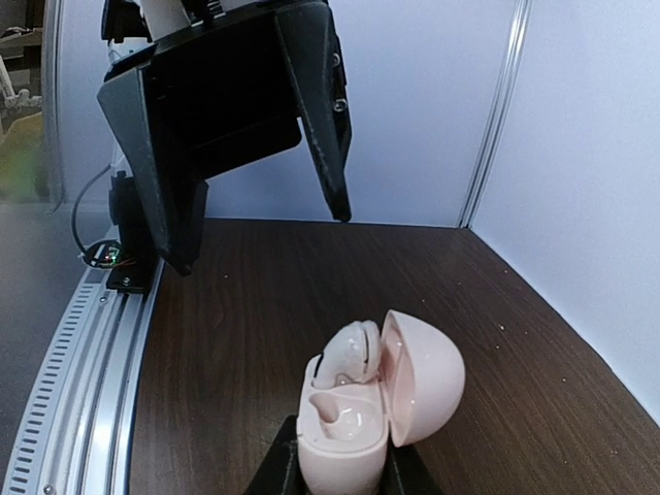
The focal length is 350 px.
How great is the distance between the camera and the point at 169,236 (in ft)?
0.290

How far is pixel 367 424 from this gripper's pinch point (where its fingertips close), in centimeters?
2.8

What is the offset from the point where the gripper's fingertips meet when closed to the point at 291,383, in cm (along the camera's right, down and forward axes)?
(-5.1, 10.0, 28.0)

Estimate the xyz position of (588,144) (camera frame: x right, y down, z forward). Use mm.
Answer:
(493, -195, 539)

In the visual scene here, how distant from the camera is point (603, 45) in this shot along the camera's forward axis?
18.26 inches

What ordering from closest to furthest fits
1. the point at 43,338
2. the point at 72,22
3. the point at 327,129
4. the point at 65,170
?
1. the point at 327,129
2. the point at 43,338
3. the point at 72,22
4. the point at 65,170

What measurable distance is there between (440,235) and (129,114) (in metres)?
0.770

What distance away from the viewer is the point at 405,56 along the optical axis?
663 millimetres

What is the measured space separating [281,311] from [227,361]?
0.382 ft

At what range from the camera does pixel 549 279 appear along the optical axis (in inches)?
25.24

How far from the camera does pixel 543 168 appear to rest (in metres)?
0.659

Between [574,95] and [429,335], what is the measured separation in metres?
0.746

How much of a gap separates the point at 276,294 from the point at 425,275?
0.280m

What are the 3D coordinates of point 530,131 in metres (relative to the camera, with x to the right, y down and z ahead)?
(0.449, -0.261, 0.688)

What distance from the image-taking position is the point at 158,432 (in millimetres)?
277

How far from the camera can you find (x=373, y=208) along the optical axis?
2.742 feet

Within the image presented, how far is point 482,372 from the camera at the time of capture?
0.427 metres

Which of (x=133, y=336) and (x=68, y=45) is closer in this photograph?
(x=133, y=336)

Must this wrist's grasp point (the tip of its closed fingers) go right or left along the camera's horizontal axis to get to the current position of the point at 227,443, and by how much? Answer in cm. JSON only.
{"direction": "left", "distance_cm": 10.5}

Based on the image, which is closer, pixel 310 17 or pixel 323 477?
pixel 323 477

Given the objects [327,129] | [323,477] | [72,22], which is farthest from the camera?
[72,22]

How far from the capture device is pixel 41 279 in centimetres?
40.6

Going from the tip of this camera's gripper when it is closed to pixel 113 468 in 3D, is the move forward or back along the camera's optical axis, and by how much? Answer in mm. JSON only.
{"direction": "forward", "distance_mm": 136}

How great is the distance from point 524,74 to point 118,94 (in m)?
0.870

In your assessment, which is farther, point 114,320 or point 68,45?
point 68,45

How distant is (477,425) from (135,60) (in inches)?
17.60

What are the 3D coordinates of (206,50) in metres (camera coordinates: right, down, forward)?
(-0.047, -0.072, 0.109)
